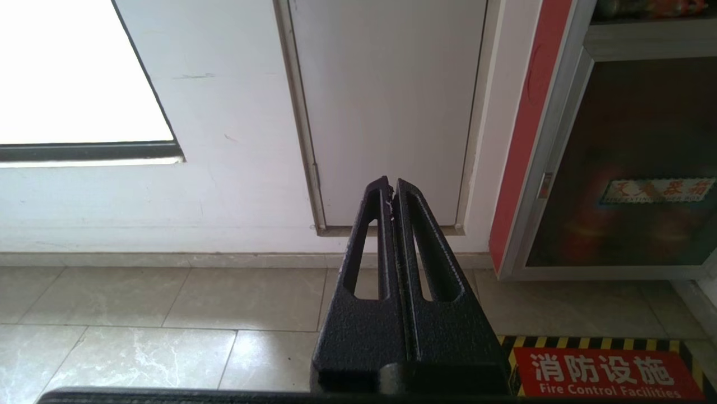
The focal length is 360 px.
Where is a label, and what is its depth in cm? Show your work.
Pixel: (563, 372)
Edge pixels: (518, 371), (691, 376)
Size in pixels = √((691 - 518)² + (376 - 371)²) = 173 px
True size ≈ 53.2 cm
Depth = focal length · true size / size in pixels = 360 · 53.2 / 173 = 110.7 cm
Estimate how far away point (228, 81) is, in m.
1.045
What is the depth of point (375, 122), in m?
1.142
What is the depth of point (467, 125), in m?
1.129
